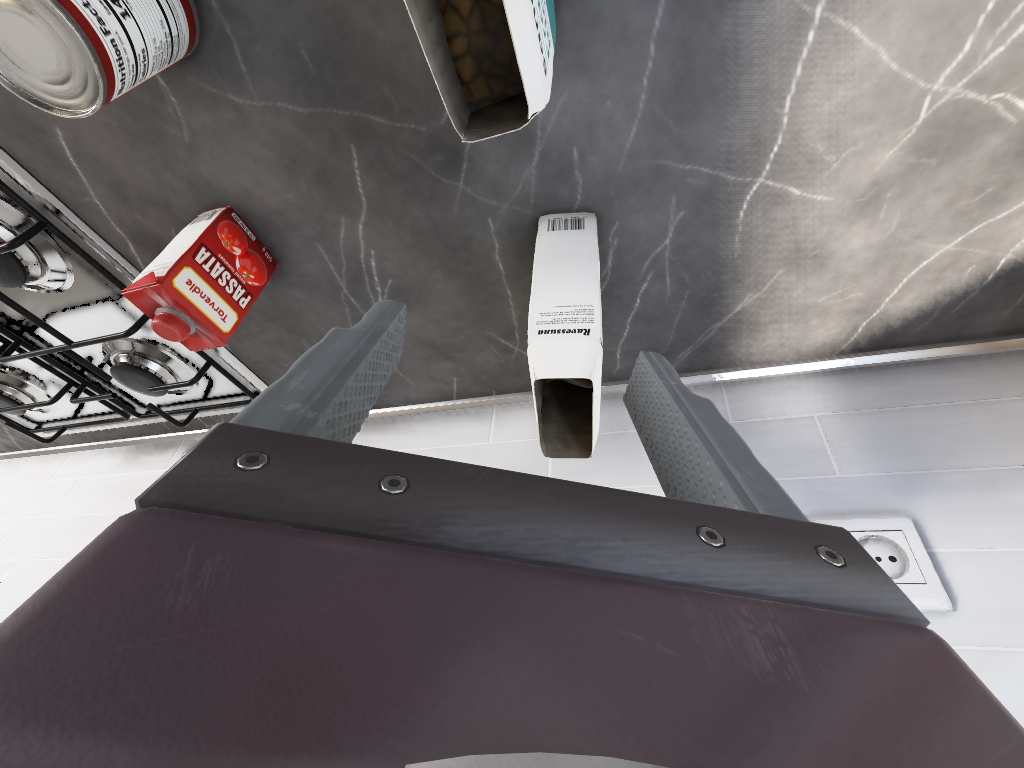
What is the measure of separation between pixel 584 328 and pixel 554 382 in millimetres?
133

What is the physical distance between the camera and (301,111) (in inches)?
14.48

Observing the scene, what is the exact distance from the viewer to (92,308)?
0.572m

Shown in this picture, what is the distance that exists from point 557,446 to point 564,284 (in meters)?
0.139

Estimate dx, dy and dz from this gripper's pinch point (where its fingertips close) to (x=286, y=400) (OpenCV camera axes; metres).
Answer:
(-0.053, 0.016, -0.086)

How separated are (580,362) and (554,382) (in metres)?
0.142

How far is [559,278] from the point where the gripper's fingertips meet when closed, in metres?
0.187

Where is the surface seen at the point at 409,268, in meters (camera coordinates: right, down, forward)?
(-0.109, -0.123, 0.482)

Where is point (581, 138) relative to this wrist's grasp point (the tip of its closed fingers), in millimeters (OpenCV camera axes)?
(53, -186, 179)

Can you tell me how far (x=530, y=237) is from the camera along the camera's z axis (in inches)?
17.30

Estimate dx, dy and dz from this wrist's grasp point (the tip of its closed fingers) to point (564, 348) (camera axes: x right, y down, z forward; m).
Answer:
(0.033, -0.012, 0.125)

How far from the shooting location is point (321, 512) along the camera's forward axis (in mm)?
60

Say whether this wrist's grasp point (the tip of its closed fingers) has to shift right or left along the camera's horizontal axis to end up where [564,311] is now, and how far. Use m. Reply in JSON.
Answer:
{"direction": "right", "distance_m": 0.035}

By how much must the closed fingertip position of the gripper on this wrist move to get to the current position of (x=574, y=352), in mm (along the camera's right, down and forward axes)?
(39, -9, 123)

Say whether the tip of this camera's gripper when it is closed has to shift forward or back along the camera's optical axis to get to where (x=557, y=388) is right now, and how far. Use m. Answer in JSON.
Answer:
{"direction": "forward", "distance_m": 0.255}

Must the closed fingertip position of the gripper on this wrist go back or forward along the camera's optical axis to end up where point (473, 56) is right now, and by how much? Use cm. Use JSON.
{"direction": "forward", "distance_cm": 4.0}

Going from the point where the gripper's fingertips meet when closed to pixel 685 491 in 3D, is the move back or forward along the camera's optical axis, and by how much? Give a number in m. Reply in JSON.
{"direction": "back", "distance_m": 0.058}

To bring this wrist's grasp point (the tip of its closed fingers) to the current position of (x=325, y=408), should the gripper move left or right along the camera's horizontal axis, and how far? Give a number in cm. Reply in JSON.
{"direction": "left", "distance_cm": 4.5}

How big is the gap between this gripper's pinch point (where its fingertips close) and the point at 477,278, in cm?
31.8

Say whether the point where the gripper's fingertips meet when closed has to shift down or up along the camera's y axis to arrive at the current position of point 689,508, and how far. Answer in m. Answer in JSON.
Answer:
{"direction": "down", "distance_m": 0.034}
